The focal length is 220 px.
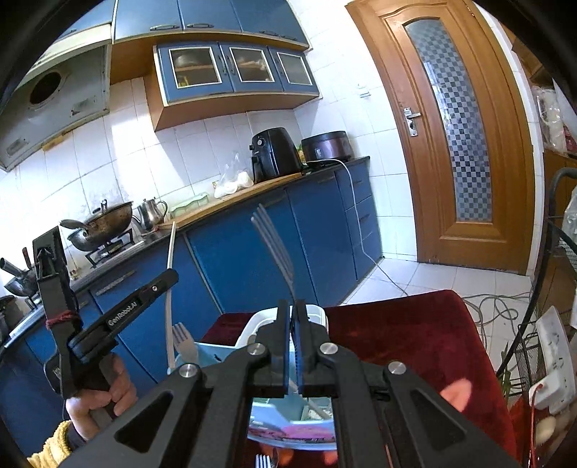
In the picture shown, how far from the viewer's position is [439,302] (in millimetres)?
345

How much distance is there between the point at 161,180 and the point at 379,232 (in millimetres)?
1481

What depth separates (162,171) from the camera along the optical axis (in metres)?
1.002

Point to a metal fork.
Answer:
(274, 245)

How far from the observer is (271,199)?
2.901 ft

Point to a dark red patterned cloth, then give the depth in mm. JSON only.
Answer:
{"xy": [415, 342], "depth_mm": 292}

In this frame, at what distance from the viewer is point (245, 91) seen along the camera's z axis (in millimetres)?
939

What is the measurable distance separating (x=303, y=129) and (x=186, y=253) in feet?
4.637

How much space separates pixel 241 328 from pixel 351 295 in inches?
40.41

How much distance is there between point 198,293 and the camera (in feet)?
2.345

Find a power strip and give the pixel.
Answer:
[552, 360]

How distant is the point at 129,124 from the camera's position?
0.820 m

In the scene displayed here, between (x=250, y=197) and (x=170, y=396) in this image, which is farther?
(x=250, y=197)

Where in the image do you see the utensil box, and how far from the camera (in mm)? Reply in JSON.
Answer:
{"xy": [209, 355], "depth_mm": 245}

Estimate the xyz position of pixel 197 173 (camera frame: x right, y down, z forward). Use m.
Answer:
(-0.530, -0.439, 1.138)

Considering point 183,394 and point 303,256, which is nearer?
point 183,394

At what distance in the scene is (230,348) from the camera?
0.227 metres

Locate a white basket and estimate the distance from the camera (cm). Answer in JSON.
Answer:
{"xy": [265, 317], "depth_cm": 36.4}

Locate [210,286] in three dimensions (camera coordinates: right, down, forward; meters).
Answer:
(-0.280, 0.130, 0.742)

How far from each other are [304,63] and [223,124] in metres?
0.775

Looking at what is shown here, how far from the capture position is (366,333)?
353mm

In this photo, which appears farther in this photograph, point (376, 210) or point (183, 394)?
point (376, 210)
